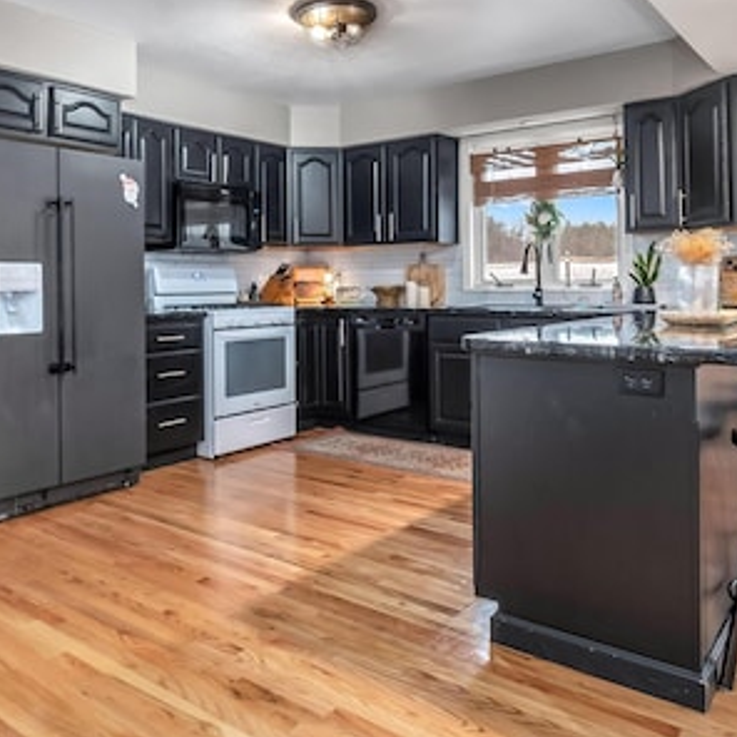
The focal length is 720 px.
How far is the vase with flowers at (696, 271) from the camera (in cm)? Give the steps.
Opposite edges: (697, 229), (697, 314)
True size: about 28.9 cm
Apparent size = 314 - 229 = 85 px
Distance from the camera = focal length * true size / apparent size = 720 * 28.9 / 85 = 244.8 cm
